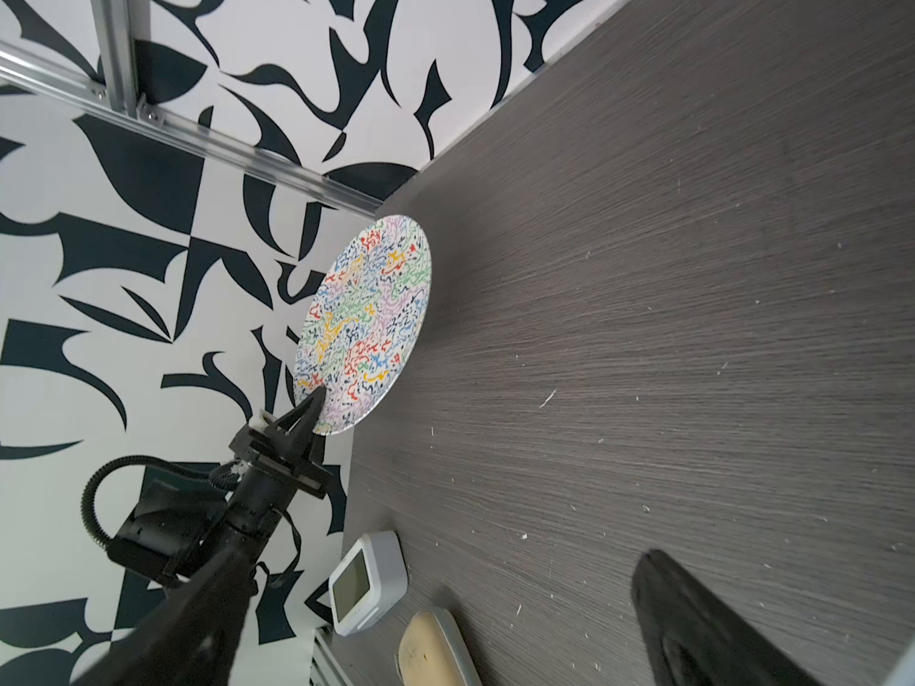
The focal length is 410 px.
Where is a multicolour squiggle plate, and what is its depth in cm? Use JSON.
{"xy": [366, 314], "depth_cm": 47.7}
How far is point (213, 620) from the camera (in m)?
0.072
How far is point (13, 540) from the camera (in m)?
0.504
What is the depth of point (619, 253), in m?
0.328
